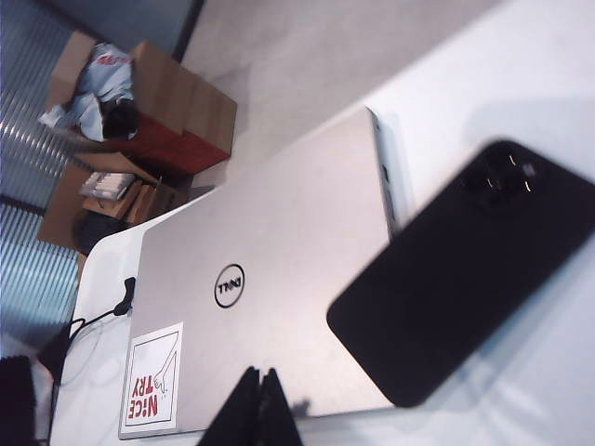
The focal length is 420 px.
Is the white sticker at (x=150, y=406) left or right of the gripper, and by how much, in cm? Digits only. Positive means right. -13.7
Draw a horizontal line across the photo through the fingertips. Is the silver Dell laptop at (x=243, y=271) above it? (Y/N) Y.
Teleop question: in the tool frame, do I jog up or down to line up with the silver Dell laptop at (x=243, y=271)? down
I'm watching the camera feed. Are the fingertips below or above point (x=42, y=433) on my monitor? Above.
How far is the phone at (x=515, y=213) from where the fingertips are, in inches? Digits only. 7.8
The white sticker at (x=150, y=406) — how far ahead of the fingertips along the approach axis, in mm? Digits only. 183
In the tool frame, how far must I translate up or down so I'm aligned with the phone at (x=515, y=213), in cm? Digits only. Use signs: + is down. 4.0
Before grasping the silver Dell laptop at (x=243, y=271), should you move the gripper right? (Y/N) N.
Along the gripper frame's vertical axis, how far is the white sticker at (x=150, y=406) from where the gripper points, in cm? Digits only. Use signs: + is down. 27.2
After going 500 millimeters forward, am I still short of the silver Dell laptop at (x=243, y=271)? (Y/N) N.
